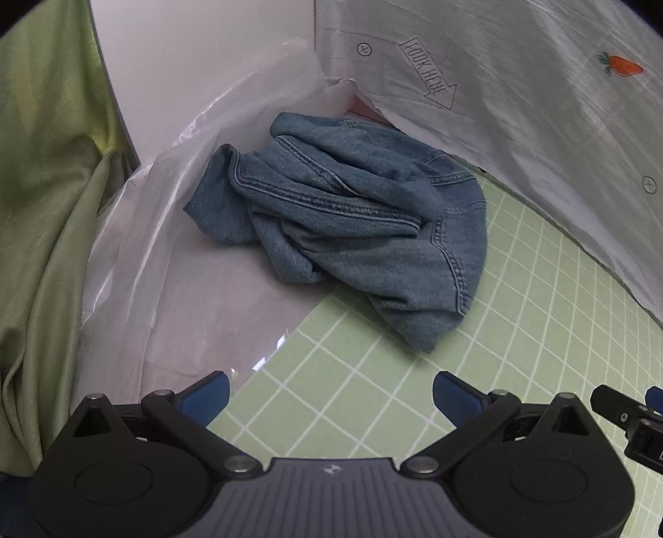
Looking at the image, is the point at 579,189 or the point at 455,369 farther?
the point at 579,189

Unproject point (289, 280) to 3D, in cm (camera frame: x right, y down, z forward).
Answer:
(-3.8, -1.5, 26.9)

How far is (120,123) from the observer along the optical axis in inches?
9.63

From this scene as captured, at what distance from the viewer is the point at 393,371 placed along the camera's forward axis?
0.24 metres

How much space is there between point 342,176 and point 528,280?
24.5 cm

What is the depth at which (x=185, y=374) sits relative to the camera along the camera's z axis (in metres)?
0.23

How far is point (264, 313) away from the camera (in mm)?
264

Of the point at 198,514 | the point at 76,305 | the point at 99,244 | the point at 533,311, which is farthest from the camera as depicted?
the point at 533,311

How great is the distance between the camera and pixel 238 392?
22.4 cm

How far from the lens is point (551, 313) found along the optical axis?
0.29 meters

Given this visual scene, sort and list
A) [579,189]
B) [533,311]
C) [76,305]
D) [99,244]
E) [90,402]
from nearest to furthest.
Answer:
[90,402] → [76,305] → [99,244] → [533,311] → [579,189]

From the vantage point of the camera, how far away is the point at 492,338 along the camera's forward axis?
0.27 metres

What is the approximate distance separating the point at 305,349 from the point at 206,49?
375mm

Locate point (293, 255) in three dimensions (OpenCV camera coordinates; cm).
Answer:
(-3.3, -3.5, 25.7)

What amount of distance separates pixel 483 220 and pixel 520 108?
232mm

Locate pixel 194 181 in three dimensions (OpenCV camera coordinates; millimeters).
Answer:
(-128, -107, 251)

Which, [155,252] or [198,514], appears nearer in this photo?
[198,514]

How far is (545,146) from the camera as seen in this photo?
34.0cm

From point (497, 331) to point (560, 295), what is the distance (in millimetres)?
129

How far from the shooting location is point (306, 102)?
37.0 centimetres

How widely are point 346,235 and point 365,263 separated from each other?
27mm

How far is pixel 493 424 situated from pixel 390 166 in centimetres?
24.6

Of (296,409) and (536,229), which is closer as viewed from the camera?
(296,409)
